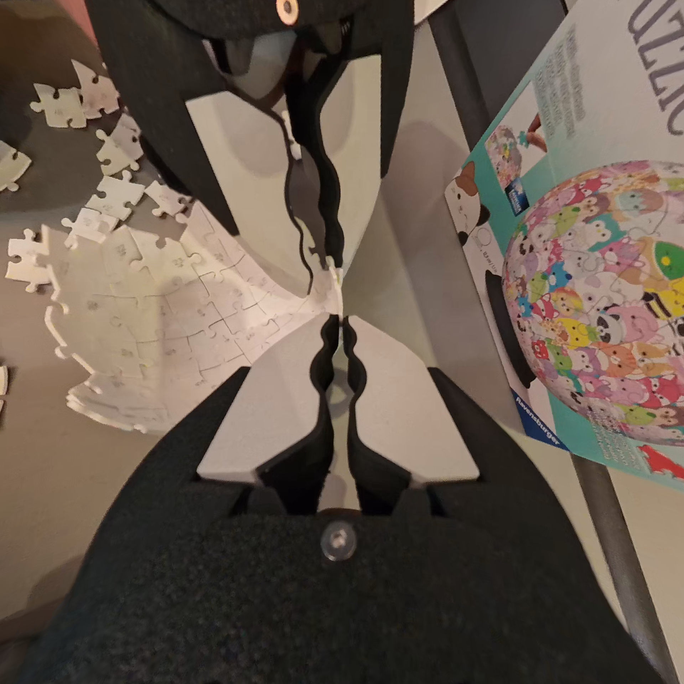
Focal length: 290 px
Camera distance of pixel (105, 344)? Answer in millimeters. It's 140mm away.
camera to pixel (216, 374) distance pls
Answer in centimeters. Approximately 18cm.
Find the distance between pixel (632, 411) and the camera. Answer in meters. 0.13m from the camera.
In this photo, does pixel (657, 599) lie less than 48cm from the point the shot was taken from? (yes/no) yes
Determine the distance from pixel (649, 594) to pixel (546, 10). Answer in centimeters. About 45cm apart.
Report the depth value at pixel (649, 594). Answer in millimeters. Roughly 205mm from the viewpoint.
